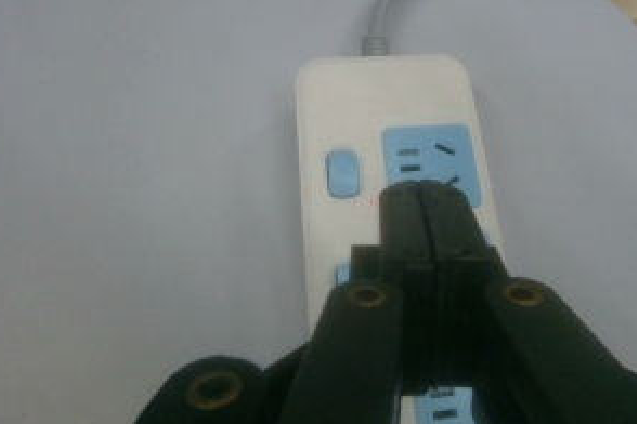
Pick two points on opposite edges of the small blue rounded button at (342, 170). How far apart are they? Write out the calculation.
True size ≈ 1.8 cm
Edges: (341, 149), (345, 197)
Size in pixels = √((345 − 341)² + (197 − 149)²) = 48 px
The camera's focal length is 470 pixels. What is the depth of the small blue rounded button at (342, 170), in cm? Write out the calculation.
Depth = focal length × true size / size in pixels = 470 × 1.8 / 48 = 17.6 cm
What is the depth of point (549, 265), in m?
0.201
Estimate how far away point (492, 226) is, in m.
0.172
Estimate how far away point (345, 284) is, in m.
0.079
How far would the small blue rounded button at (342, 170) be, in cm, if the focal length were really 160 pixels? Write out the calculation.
Depth = focal length × true size / size in pixels = 160 × 1.8 / 48 = 6.0 cm
